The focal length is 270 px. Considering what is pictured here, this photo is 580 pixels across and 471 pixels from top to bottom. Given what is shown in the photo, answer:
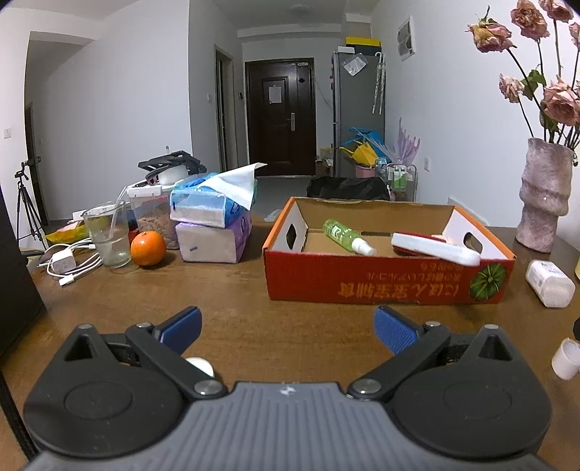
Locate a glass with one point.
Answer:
(107,235)

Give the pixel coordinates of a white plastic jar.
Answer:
(549, 284)

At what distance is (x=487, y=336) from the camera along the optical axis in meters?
0.077

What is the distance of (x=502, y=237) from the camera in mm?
477

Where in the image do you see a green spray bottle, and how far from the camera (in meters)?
(346, 235), 0.437 meters

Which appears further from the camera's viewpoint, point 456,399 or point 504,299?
point 504,299

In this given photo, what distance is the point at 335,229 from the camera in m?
0.460

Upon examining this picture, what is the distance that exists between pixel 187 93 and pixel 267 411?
276.4cm

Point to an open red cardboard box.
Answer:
[384,286]

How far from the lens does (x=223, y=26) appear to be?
2812 mm

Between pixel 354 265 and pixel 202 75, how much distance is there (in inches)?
118.35

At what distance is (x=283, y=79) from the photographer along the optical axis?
391.1cm

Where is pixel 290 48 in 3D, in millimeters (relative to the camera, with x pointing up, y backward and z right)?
(3189, -3636, 32)

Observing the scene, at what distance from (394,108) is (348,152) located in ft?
2.139

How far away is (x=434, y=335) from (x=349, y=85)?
2.968 metres

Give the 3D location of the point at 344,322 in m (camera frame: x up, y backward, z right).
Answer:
(-0.089, -0.286, 0.061)

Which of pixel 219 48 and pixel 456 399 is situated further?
pixel 219 48

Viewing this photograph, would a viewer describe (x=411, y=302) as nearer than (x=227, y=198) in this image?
Yes

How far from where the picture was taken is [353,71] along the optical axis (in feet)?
7.830

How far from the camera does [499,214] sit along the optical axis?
0.865 metres

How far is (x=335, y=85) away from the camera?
8.144 feet
